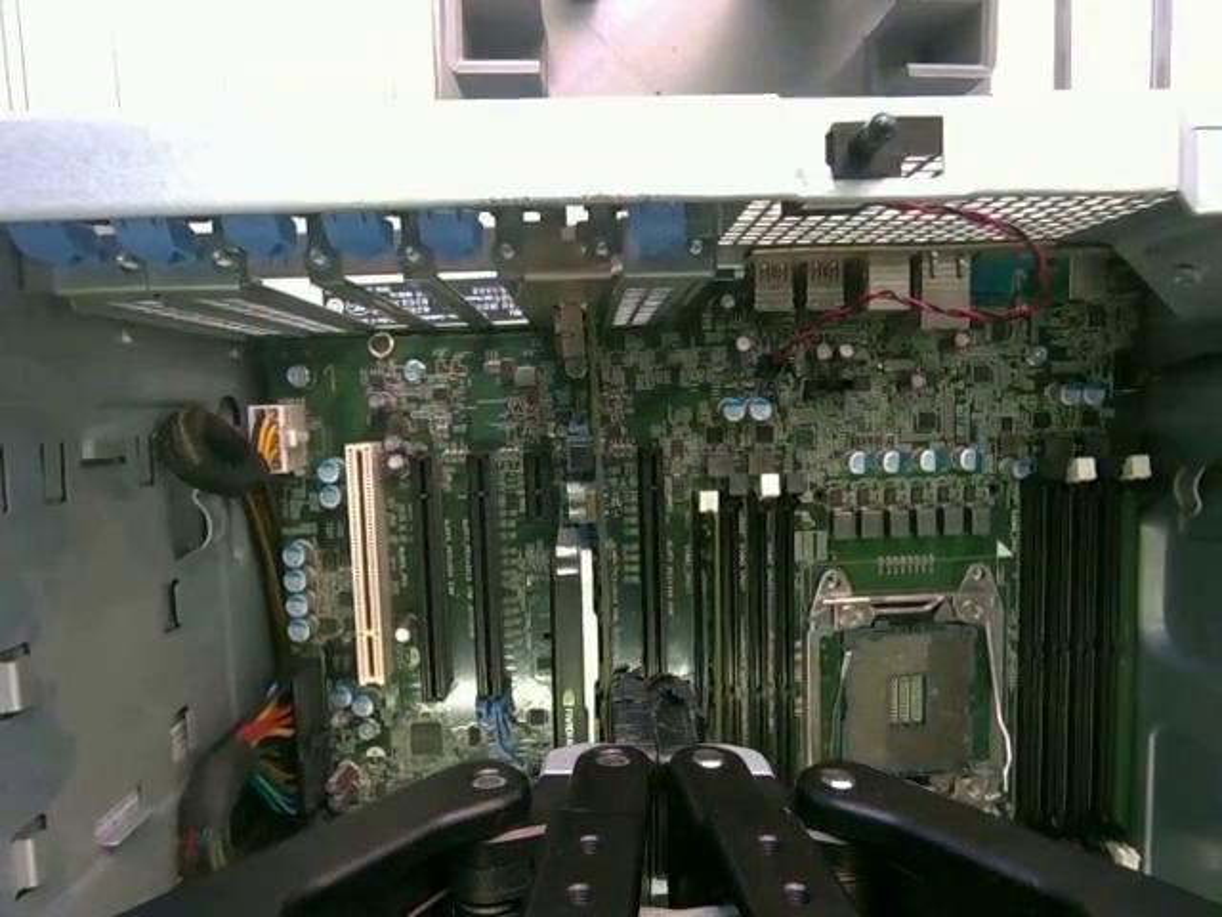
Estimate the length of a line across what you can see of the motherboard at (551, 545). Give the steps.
True span: about 27.8 cm
Edges: (285, 547), (1043, 544)
Span in pixels = sqrt((1043 - 285)^2 + (547 - 544)^2) = 758 px
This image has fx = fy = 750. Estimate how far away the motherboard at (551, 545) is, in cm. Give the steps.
Distance = focal length * true span / span in pixels = 750 * 27.8 / 758 = 27.5 cm
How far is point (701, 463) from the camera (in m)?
0.28
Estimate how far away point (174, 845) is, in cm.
21.2
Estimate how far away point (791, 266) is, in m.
0.26
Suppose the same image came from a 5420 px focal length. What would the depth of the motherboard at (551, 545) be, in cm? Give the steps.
Distance = focal length * true span / span in pixels = 5420 * 27.8 / 758 = 198.8 cm
